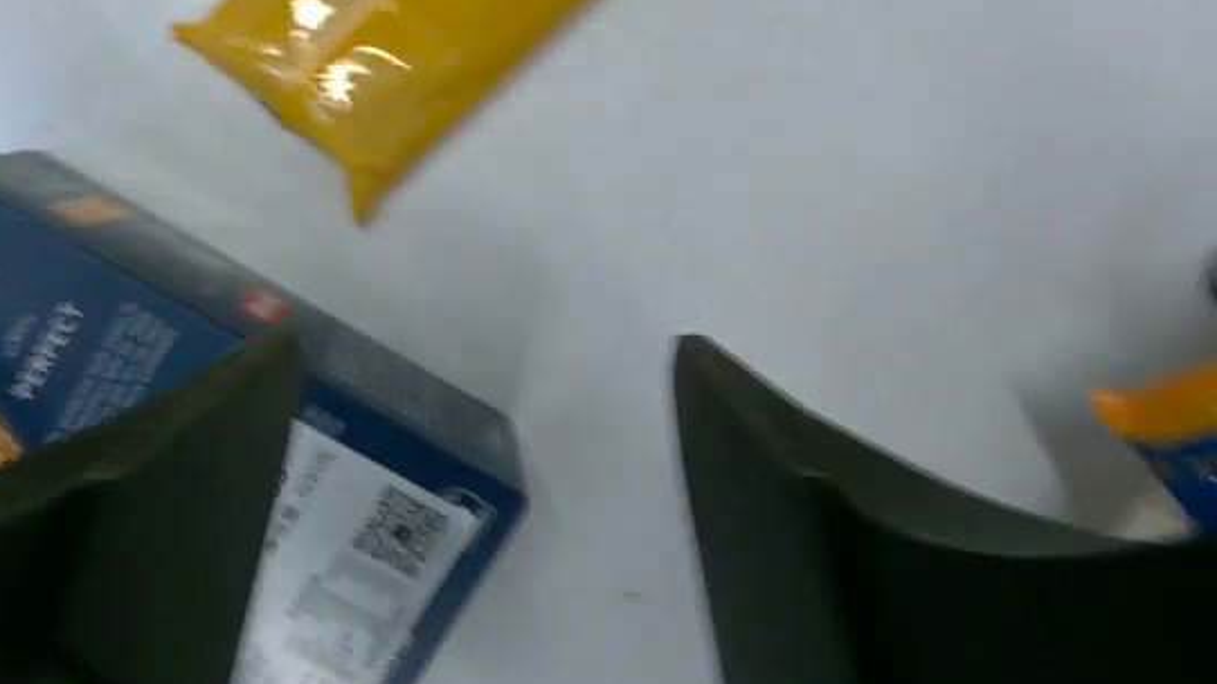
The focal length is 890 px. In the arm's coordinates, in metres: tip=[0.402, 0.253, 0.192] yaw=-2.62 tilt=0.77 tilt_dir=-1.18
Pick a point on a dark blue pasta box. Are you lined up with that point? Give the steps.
Dark blue pasta box: pixel (19, 302)
Going straight down, the gripper lands at: (446, 238)
Offset right in the image ≈ -0.117 m
Offset up in the image ≈ -0.008 m
Image right, in the arm's axes = (cos(yaw), sin(yaw)) = (cos(-2.62), sin(-2.62)) = (-0.867, -0.498)
Image up, in the arm's axes = (-sin(yaw), cos(yaw)) = (0.498, -0.867)
Move = offset right × image right + offset up × image up = -0.117 × (-0.867, -0.498) + (-0.008) × (0.498, -0.867) = (0.097, 0.065) m
Goal = tip + move = (0.402, 0.253) + (0.097, 0.065) = (0.499, 0.318) m
Distance to move = √(0.097² + 0.065²) = 0.117 m
Lined up (within 0.02 m)? 0.117 ≥ 0.02, so no
